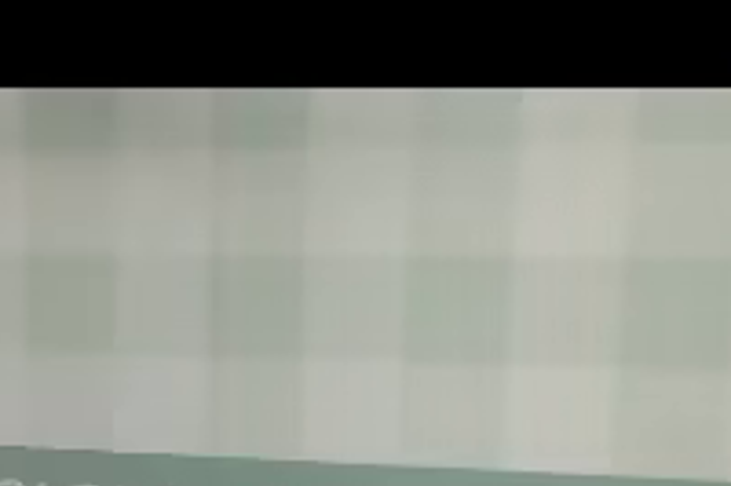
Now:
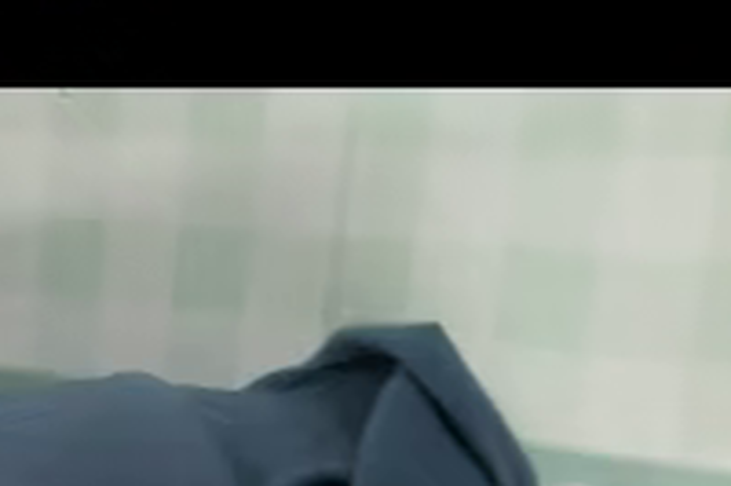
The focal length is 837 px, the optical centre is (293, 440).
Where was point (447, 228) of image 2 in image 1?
[348, 244]
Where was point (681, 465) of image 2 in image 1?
[621, 481]
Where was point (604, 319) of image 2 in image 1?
[525, 331]
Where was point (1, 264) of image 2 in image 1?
out of view
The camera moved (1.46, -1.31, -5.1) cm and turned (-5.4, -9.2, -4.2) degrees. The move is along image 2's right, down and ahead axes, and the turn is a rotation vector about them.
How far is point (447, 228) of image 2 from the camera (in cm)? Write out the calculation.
In image 1: (348, 244)
Lens distortion: small
With the camera's turn undone = (348, 244) rotated by (5.4, 9.2, 4.2) degrees = (507, 162)
Shift in y = 162 - 228 = -66 px
Pixels from centre = 162 - 440 = -278 px
Depth = (focal length * move down - pixels from centre * move ahead) / shift = (837 * (-1.31) - (-278) * (-5.1)) / (-66) = (-1096.47 - 1417.8) / (-66) = -2514.27 / (-66) = 38.1 cm
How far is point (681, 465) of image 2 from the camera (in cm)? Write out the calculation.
In image 1: (621, 481)
Lens distortion: small
With the camera's turn undone = (621, 481) rotated by (5.4, 9.2, 4.2) degrees = (786, 433)
Shift in x = 786 - 681 = 105 px
Pixels from centre = 786 - 293 = 493 px
Depth = (focal length * move right - pixels from centre * move ahead) / shift = (837 * 1.46 - 493 * (-5.1)) / 105 = (1222.02 - (-2514.3)) / 105 = 3736.32 / 105 = 35.6 cm
